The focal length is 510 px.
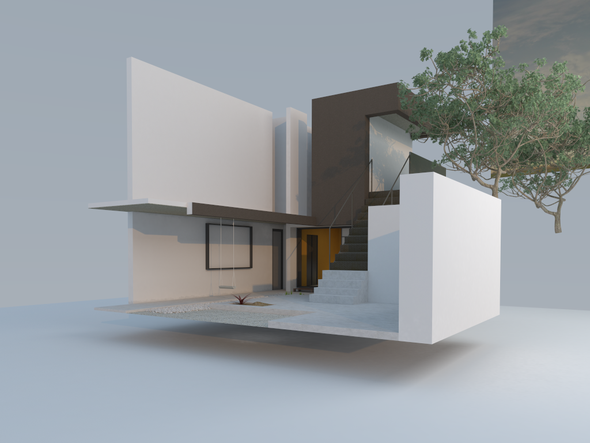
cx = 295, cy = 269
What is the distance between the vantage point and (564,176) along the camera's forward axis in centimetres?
1674

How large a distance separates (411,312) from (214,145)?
9.14 meters

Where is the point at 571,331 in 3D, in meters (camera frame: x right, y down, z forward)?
(6.74, 1.52, 12.38)

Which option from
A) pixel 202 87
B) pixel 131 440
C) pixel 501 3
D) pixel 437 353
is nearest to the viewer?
pixel 131 440

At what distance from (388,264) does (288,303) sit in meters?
2.46

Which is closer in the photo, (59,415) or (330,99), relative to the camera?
(59,415)

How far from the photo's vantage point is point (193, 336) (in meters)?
11.6

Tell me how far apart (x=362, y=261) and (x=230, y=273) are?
4.36 m

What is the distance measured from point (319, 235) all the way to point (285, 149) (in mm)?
3121

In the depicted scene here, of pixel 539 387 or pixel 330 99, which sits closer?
pixel 539 387

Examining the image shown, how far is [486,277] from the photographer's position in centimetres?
951

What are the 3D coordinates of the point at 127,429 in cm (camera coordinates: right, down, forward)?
(-179, 171, 544)

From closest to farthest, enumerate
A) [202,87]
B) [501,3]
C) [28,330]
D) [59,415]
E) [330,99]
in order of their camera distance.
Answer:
[59,415] < [28,330] < [202,87] < [330,99] < [501,3]

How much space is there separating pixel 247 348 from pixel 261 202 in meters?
7.09

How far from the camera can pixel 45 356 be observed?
367 inches

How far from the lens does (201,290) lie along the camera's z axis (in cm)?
1401

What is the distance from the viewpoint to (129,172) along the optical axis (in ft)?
39.6

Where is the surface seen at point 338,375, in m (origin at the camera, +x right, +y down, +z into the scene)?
(0.68, 1.64, 7.90)

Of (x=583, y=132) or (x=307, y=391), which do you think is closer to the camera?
(x=307, y=391)

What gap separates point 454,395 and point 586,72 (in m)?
20.2

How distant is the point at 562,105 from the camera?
11048mm

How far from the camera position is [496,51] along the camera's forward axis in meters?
10.2

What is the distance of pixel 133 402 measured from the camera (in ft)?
21.1
